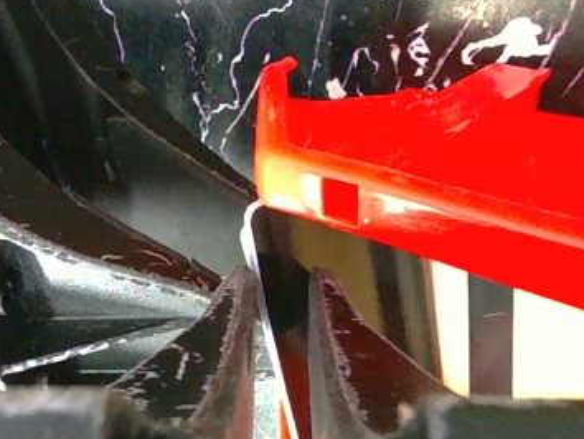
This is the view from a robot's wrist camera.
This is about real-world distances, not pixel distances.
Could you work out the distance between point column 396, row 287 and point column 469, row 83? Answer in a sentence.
Point column 396, row 287 and point column 469, row 83 are 5.3 cm apart.
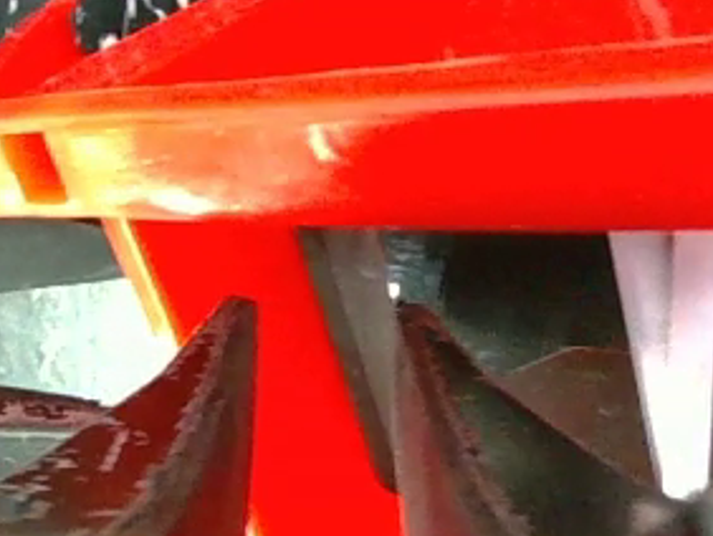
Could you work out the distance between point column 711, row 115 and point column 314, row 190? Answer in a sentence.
Point column 711, row 115 and point column 314, row 190 are 3.5 cm apart.
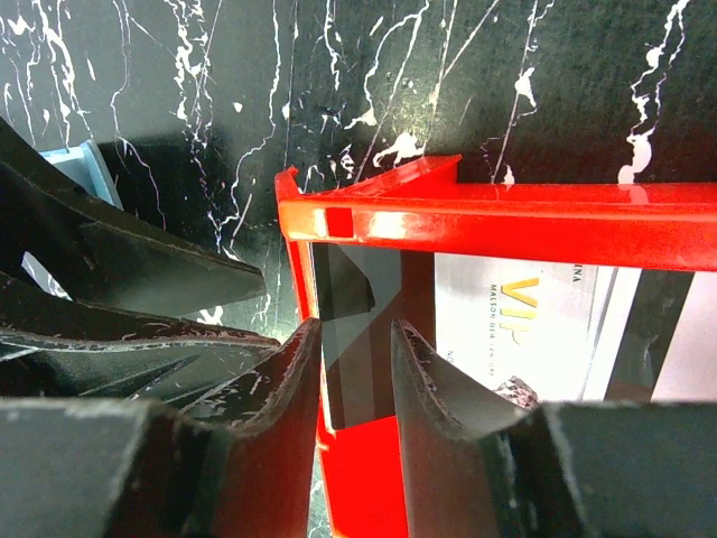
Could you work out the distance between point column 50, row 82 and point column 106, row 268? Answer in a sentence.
Point column 50, row 82 and point column 106, row 268 are 15.7 cm apart.
